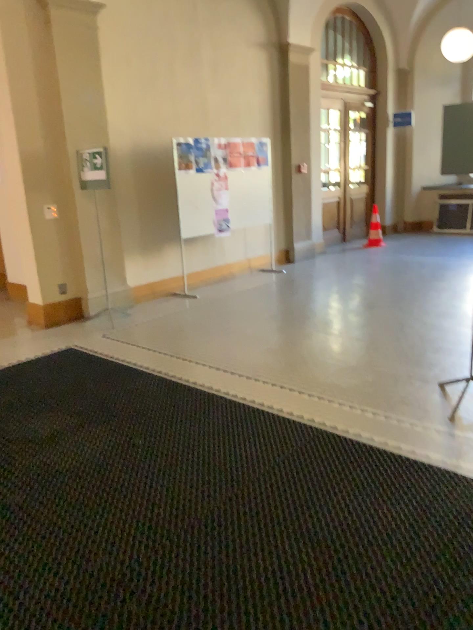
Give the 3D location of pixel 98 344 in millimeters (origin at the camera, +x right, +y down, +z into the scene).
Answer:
(-1282, 342, 4941)

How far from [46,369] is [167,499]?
2.31m

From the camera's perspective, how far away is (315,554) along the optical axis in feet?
6.97

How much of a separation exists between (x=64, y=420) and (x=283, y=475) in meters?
1.54

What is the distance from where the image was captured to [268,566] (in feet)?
6.80

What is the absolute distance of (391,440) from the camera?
116 inches

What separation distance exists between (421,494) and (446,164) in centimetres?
190

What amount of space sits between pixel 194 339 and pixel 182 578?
297cm

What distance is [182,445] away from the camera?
2998 millimetres

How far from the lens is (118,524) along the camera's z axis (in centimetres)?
237

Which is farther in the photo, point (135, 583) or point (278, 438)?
point (278, 438)

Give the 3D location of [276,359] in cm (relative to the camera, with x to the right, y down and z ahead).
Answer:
(33, 42, 430)

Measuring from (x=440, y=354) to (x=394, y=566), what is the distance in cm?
243

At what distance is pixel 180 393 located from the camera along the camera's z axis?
3750 millimetres

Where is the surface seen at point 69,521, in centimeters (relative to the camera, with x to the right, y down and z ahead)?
(-76, 97, 240)

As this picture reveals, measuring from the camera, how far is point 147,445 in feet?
9.90

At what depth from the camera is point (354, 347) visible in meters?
4.46

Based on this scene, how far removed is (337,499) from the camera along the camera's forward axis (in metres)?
2.45

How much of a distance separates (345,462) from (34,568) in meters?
1.53
